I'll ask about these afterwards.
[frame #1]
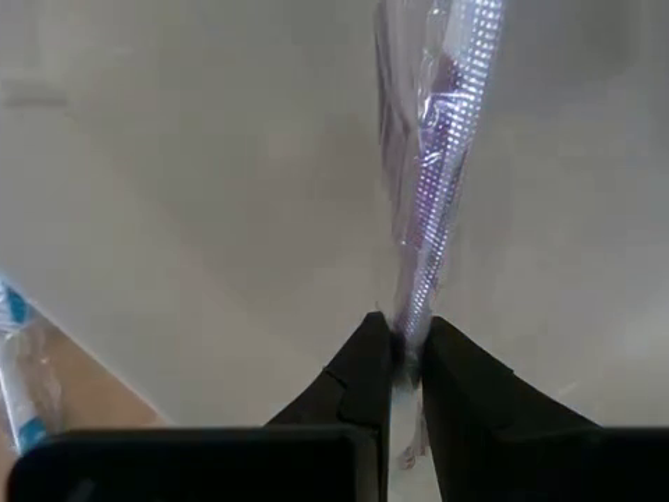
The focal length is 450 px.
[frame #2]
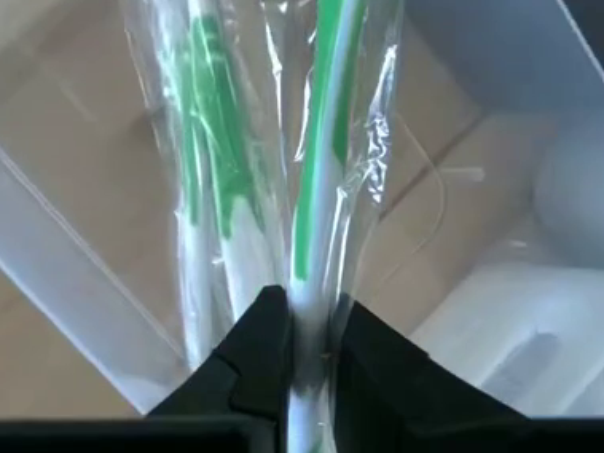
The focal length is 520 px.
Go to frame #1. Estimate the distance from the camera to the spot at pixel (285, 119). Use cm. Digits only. 11.6
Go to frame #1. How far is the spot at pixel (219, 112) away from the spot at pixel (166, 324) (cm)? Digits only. 6.7
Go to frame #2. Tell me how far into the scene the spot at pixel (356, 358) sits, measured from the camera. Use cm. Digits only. 7.7
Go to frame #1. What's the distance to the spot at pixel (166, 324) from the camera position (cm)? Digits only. 14.2
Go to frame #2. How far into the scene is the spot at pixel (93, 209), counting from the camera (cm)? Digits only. 16.8
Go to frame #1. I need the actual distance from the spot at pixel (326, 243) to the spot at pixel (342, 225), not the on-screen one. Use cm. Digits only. 0.7
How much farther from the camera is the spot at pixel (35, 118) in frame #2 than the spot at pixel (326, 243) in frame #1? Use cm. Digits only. 3.2
